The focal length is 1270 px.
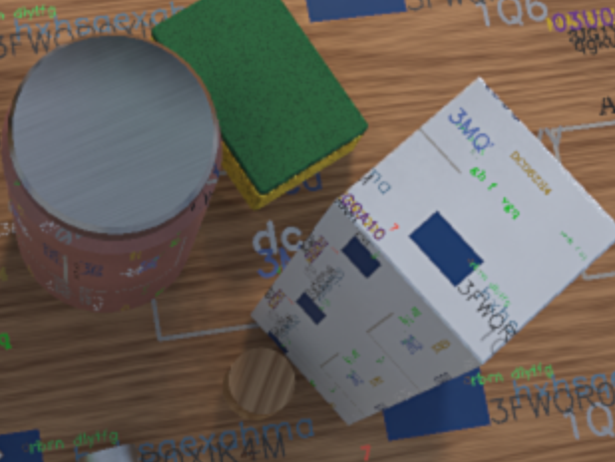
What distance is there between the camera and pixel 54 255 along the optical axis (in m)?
0.501

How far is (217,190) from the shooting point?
621 mm

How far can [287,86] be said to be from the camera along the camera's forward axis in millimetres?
604

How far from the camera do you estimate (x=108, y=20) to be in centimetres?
63.2

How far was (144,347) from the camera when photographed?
59.5cm

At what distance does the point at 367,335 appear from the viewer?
18.99 inches

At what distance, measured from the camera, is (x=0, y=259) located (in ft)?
1.946

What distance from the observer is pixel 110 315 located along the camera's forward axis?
1.956 feet
